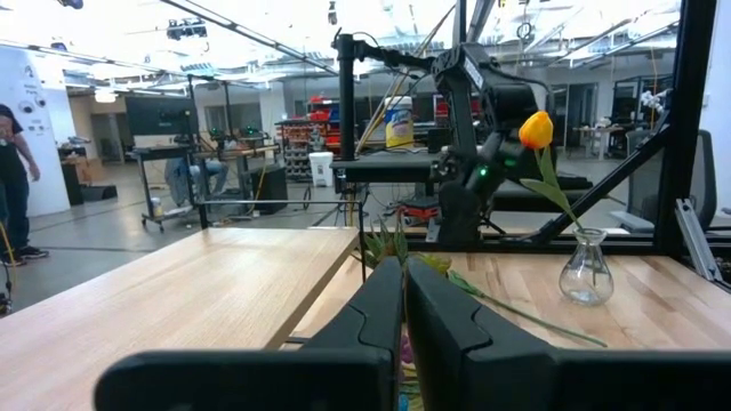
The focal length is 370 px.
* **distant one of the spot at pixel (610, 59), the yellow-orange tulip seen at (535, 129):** The spot at pixel (610, 59)
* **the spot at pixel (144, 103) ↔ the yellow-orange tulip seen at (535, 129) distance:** 156 in
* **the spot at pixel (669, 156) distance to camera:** 25 in
